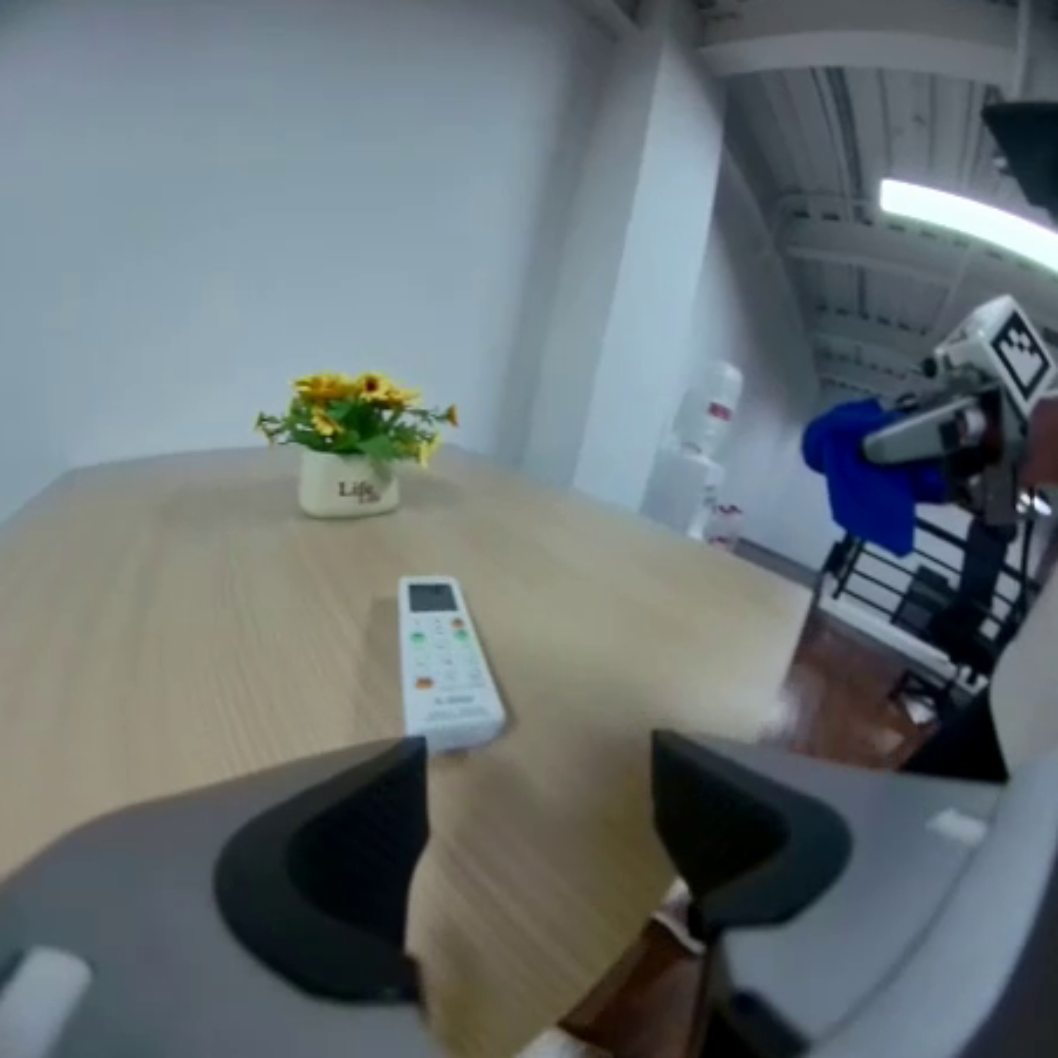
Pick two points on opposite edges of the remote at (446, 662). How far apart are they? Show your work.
Real size ≈ 4.4 cm
Opposite edges: (402, 666), (488, 660)
Size in pixels = √((488 - 402)² + (666 - 660)²) = 86 px
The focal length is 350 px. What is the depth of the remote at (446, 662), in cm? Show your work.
Depth = focal length × real size / size in pixels = 350 × 4.4 / 86 = 17.9 cm
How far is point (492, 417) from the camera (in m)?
1.07
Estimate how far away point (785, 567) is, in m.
3.17
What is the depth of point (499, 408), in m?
1.07
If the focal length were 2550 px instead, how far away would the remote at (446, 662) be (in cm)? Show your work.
Depth = focal length × real size / size in pixels = 2550 × 4.4 / 86 = 130.5 cm
